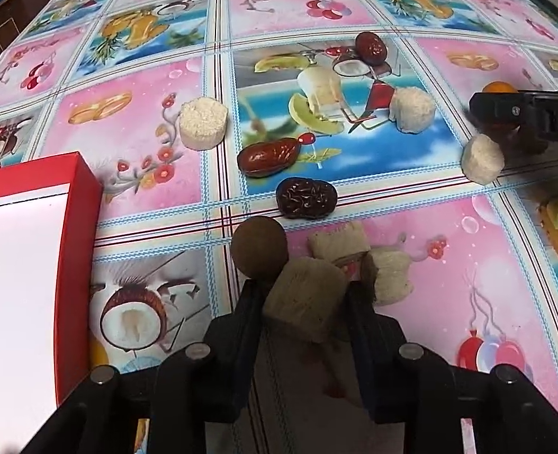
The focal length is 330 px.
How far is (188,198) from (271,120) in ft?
0.215

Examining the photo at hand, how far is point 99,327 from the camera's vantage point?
0.128 m

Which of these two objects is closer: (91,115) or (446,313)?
(446,313)

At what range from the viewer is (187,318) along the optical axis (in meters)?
0.130

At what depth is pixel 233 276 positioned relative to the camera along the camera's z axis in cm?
13.8

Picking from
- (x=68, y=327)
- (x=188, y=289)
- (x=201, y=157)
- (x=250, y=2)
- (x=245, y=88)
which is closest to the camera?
(x=68, y=327)

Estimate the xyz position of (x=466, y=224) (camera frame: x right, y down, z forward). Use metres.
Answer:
(0.092, 0.000, 0.142)

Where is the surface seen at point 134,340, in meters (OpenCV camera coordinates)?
(-0.063, 0.049, 0.125)

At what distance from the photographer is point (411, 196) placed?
0.496 feet

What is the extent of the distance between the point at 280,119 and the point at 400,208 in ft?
0.275

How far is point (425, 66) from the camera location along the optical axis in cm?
20.1

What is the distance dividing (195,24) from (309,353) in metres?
0.273

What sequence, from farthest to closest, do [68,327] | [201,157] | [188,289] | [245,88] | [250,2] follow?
1. [250,2]
2. [245,88]
3. [201,157]
4. [188,289]
5. [68,327]

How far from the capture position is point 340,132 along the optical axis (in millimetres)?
173

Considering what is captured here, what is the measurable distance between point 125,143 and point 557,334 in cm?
26.0

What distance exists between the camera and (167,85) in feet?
0.663

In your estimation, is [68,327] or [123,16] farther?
[123,16]

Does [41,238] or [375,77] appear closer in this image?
[41,238]

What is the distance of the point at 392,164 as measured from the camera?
16.1 centimetres

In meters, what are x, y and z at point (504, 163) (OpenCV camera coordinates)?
(0.133, -0.036, 0.158)

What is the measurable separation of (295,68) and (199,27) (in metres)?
0.111

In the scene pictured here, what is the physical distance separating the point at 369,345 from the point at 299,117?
5.34 inches

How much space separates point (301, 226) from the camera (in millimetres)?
147
